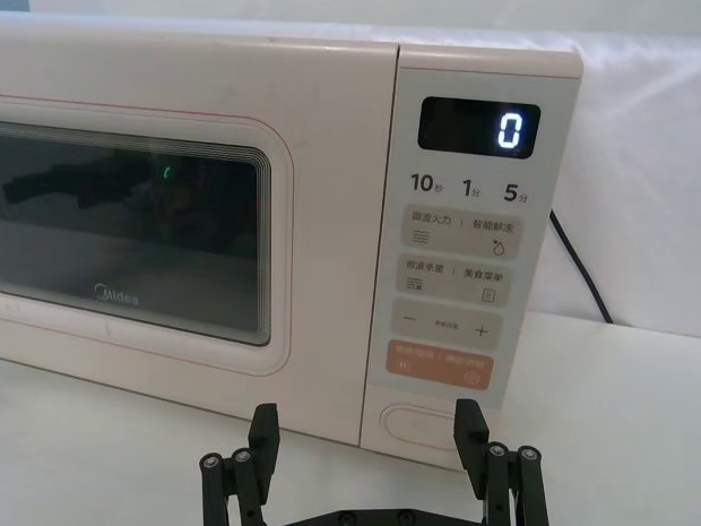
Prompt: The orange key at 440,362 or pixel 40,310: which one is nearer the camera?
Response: the orange key at 440,362

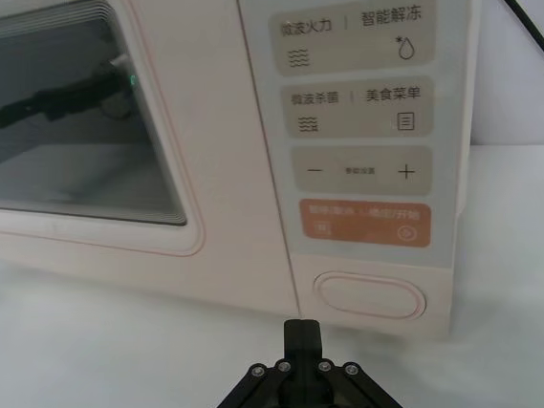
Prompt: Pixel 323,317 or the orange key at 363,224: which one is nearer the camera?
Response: the orange key at 363,224

